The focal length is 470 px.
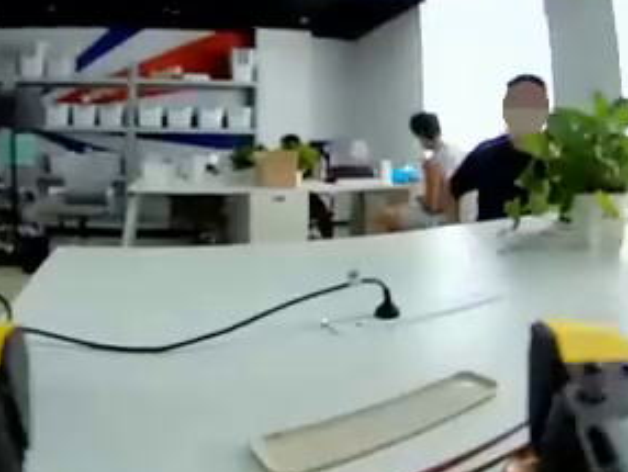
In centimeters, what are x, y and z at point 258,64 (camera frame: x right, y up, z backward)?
(-62.8, 191.8, -490.3)

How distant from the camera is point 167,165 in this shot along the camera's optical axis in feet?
10.125

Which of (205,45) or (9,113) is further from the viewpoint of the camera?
(205,45)

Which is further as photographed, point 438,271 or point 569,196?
point 569,196

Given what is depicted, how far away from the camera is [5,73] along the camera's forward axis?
12.906 feet

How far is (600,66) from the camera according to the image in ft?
7.730

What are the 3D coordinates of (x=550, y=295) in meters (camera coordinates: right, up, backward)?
(0.388, -0.116, -0.692)

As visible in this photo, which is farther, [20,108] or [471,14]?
[471,14]

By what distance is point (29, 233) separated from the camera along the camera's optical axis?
321.4cm

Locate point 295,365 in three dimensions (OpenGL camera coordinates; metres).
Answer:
(-0.019, -0.146, -0.502)

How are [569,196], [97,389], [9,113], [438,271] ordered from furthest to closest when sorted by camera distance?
[9,113] > [569,196] > [438,271] > [97,389]

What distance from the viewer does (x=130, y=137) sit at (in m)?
4.484

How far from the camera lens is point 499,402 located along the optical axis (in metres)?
0.396

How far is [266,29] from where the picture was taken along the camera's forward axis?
4952 mm

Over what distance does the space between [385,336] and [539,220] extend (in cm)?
110.6

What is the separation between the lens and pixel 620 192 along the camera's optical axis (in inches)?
35.72

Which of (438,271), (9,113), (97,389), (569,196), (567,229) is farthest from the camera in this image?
(9,113)

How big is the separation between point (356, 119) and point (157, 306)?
507.3cm

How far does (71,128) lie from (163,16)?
5.482 feet

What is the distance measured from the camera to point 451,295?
0.745 meters

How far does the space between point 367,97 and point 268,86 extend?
3.863 ft

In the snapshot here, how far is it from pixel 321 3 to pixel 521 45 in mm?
2699

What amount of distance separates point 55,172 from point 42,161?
0.224m
